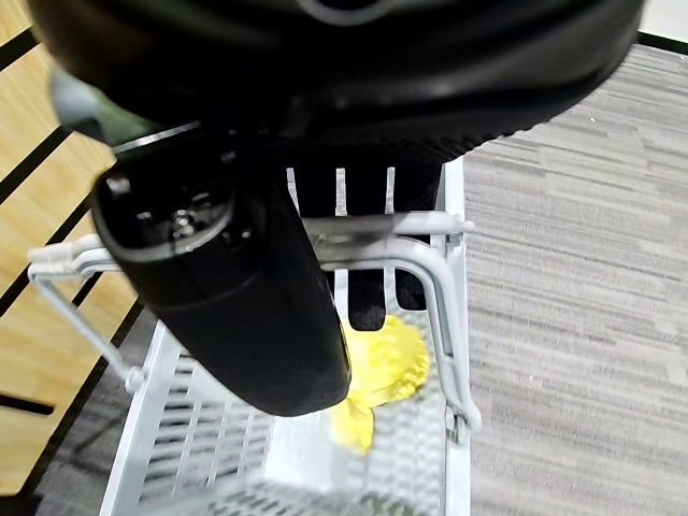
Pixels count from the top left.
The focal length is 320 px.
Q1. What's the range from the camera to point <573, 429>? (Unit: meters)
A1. 0.560

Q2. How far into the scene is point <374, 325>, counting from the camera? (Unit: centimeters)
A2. 12.6

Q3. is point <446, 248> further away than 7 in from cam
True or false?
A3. false

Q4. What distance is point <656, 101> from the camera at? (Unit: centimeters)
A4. 110.1

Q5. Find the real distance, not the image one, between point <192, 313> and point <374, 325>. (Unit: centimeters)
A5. 7.4

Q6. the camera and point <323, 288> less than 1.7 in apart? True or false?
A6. false

